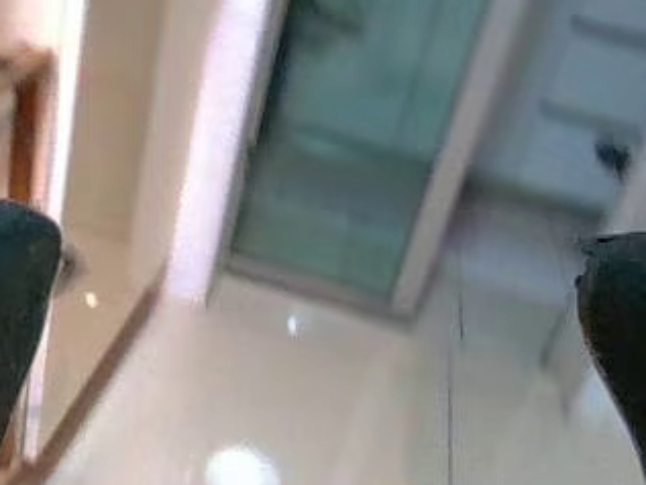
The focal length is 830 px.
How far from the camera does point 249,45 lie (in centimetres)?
123.8

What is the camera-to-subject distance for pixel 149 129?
1052mm

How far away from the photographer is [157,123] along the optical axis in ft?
3.570

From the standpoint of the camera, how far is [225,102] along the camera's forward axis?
1.282 meters

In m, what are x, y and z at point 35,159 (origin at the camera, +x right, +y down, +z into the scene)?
(-0.286, -0.082, 0.796)

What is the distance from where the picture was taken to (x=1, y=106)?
0.747m

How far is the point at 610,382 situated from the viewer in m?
0.103

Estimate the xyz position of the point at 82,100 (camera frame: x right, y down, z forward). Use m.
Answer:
(-0.241, -0.142, 0.801)

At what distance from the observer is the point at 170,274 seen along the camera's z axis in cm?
142.4

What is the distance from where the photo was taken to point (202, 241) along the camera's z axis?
1397 millimetres

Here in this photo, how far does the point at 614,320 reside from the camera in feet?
0.327
